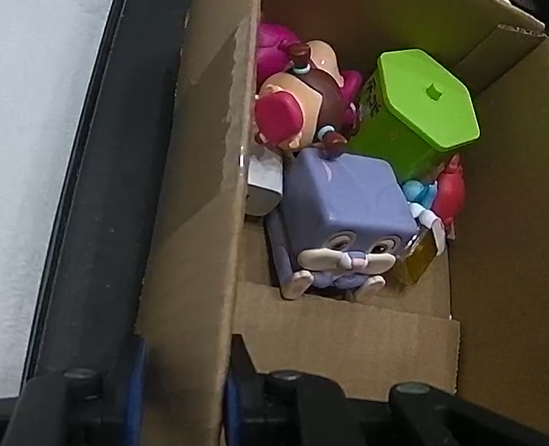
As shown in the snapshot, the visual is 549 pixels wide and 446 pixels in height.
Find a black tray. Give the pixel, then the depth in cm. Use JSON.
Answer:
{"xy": [97, 189], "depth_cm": 22.9}

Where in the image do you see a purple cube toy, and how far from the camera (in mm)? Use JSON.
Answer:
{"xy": [347, 220], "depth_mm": 208}

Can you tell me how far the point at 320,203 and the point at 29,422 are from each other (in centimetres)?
14.8

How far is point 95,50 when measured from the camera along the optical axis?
25.7cm

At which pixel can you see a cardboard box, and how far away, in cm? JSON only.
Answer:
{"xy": [534, 189], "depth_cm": 24.1}

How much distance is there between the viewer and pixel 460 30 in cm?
24.9

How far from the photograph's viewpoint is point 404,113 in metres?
0.24

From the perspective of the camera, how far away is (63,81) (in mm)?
244

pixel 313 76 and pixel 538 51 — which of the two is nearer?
pixel 313 76

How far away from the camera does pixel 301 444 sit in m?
0.08

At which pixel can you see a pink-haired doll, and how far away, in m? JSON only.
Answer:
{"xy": [300, 95], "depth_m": 0.214}

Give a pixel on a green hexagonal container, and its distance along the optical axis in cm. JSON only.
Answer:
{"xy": [421, 107], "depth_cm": 24.3}

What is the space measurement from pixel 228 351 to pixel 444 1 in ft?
0.61

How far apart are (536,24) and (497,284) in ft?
0.40

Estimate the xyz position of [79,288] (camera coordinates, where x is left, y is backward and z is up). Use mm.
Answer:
(73, -210, -25)

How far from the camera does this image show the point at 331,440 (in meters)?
0.08

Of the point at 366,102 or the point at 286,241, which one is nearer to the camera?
the point at 286,241

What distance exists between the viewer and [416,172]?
0.25 metres

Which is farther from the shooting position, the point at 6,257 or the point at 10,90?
the point at 10,90

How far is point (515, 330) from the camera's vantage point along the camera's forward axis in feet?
0.76

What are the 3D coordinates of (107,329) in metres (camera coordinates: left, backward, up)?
(0.062, -0.210, -0.041)

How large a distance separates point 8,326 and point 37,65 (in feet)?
0.40
